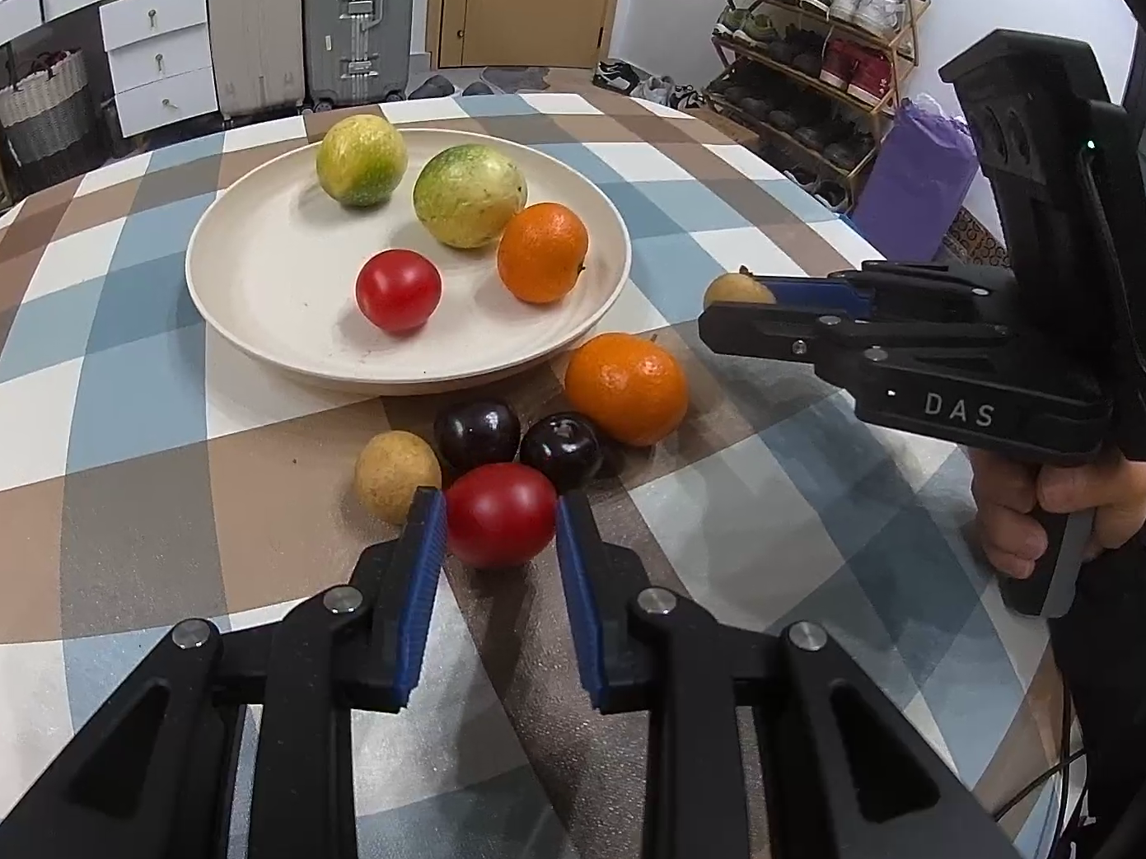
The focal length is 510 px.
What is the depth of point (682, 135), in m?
0.450
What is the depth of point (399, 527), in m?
0.156
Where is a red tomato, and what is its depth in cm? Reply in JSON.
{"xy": [500, 525], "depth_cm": 13.6}
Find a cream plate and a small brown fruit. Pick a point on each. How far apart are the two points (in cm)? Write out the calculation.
Cream plate: at (251, 292), depth ≈ 22.7 cm
Small brown fruit: at (397, 476), depth ≈ 15.0 cm
Difference in the image plane ≈ 11.6 cm
Depth difference = 22.7 − 15.0 = 7.7 cm
Total distance = √(difference in the image plane² + depth difference²) = √(11.6² + 7.7²) = 13.9 cm
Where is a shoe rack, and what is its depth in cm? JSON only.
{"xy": [811, 70], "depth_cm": 122.5}
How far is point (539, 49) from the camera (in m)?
2.134
